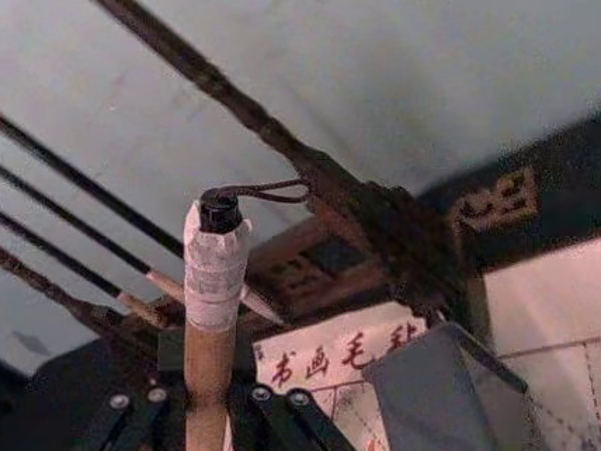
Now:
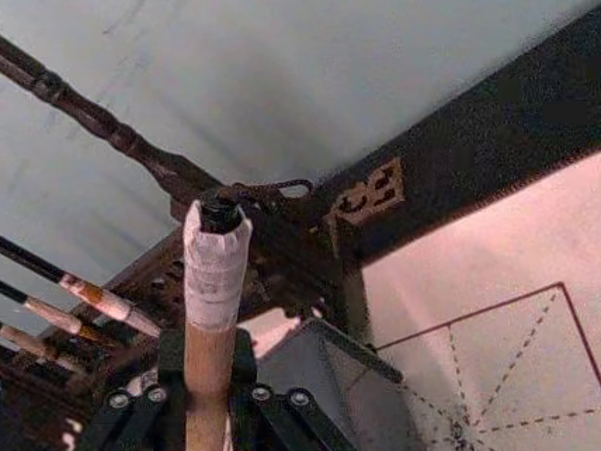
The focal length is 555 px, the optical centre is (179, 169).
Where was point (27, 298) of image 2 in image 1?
[150, 270]
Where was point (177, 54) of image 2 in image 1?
[311, 47]
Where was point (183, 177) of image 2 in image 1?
[325, 173]
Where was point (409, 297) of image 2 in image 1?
[537, 310]
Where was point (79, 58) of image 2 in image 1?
[212, 44]
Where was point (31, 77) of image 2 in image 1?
[197, 70]
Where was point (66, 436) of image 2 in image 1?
hidden
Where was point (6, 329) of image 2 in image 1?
[123, 295]
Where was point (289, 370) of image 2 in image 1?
[420, 368]
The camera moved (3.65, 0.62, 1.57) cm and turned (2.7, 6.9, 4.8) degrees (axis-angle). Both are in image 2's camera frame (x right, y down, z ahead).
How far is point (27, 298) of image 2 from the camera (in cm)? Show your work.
Match in image 1: (150, 270)
Lens distortion: small
Without the rotation = (150, 270) rotated by (-2.7, -6.9, -4.8) degrees = (92, 304)
Disparity in x = 92 - 27 = 65 px
Pixels from centre = 92 - 179 = -87 px
Depth = (focal length * move right - pixels from centre * move ahead) / disparity = (555 * 3.65 - (-87) * 1.57) / 65 = (2025.75 - (-136.59)) / 65 = 2162.34 / 65 = 33.3 cm
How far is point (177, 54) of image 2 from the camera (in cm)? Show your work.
Match in image 1: (311, 47)
Lens distortion: small
Without the rotation = (311, 47) rotated by (-2.7, -6.9, -4.8) degrees = (232, 69)
Disparity in x = 232 - 177 = 55 px
Pixels from centre = 232 - 179 = 53 px
Depth = (focal length * move right - pixels from centre * move ahead) / disparity = (555 * 3.65 - 53 * 1.57) / 55 = (2025.75 - 83.21) / 55 = 1942.54 / 55 = 35.3 cm
